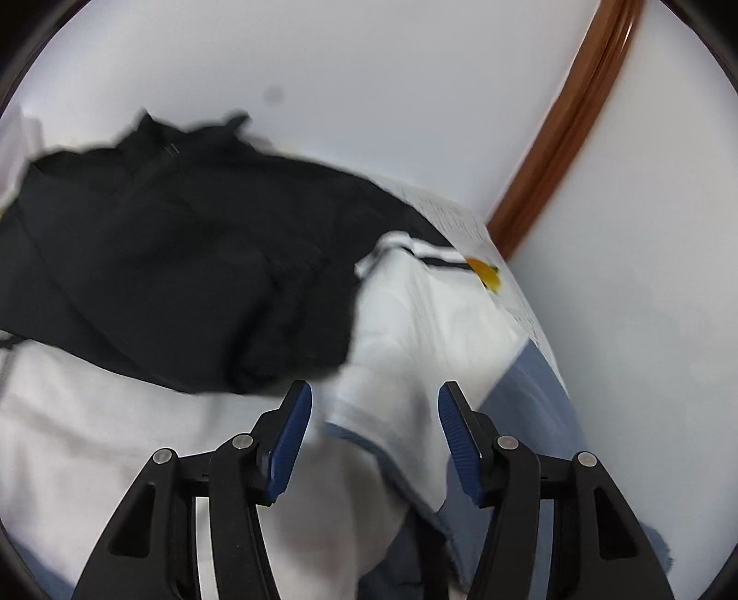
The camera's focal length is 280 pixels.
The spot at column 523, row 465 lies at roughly 0.062 metres from the camera.
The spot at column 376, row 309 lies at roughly 0.168 metres from the camera.
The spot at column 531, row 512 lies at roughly 0.046 metres from the camera.
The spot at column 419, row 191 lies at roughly 0.408 metres from the camera.
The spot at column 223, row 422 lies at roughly 0.123 metres from the camera.
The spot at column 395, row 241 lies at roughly 0.224 metres from the camera.
